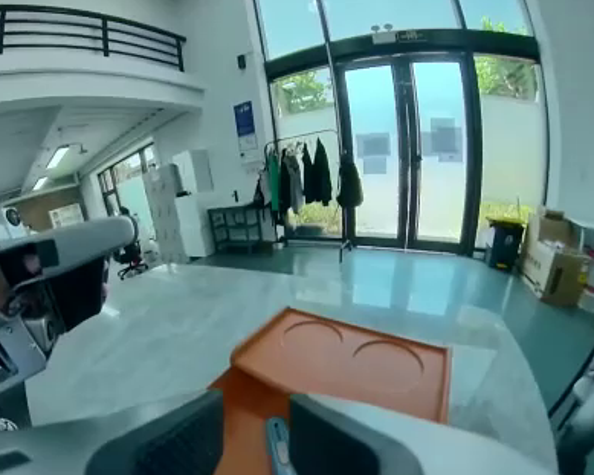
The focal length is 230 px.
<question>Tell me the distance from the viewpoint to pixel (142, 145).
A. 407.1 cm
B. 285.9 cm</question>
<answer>A</answer>
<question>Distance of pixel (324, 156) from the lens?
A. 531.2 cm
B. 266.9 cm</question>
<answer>B</answer>
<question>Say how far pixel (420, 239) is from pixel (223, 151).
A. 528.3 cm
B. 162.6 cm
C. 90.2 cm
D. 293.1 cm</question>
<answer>D</answer>
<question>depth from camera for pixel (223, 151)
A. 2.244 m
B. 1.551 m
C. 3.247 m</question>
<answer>C</answer>
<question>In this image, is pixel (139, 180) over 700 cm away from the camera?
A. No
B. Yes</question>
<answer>A</answer>
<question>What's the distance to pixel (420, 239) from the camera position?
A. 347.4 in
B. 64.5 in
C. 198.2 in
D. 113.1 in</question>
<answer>D</answer>
